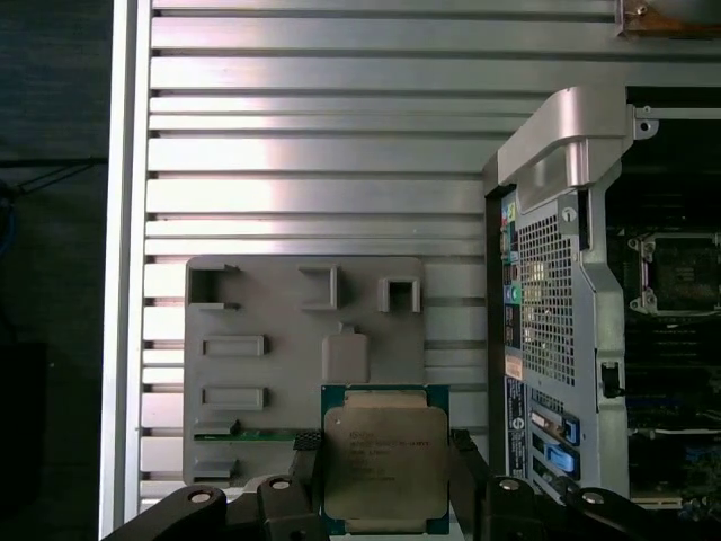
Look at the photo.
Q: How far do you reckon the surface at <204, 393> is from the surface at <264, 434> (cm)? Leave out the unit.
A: 6.4
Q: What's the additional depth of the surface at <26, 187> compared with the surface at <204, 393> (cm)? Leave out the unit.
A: 75.9
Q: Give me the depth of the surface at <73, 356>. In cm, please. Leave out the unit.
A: 122.7
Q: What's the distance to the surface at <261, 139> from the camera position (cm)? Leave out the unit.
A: 42.4
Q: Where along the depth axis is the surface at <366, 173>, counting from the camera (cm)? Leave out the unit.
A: 42.4
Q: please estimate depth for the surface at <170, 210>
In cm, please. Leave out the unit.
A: 42.0
